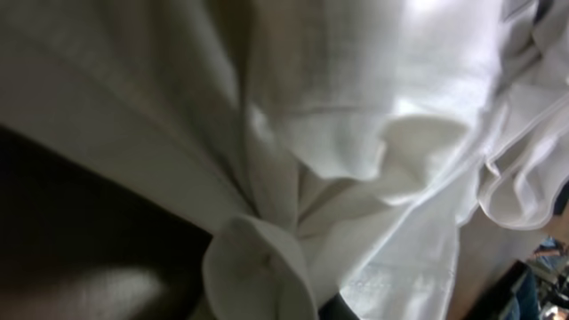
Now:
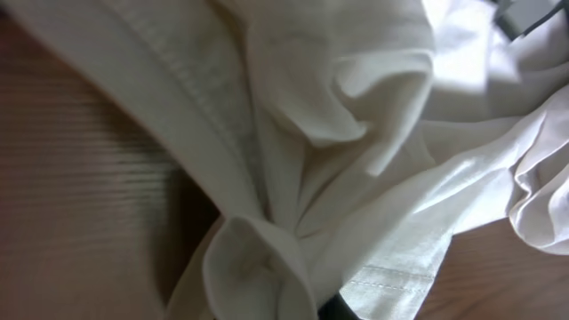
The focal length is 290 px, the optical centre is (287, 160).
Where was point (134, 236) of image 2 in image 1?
out of view
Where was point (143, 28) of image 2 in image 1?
out of view
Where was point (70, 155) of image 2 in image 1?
out of view
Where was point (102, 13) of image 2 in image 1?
out of view
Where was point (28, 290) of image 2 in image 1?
out of view
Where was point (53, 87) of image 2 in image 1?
out of view
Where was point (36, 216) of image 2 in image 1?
out of view
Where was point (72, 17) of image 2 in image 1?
out of view
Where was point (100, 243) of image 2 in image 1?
out of view
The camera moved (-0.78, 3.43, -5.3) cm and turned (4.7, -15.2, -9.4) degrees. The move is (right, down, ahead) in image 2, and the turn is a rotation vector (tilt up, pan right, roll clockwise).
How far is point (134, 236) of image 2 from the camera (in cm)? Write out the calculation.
Match in image 1: out of view, so can't triangulate
Depth ~ 14.1 cm
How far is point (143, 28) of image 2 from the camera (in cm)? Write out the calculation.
Match in image 1: out of view, so can't triangulate
Depth ~ 10.9 cm
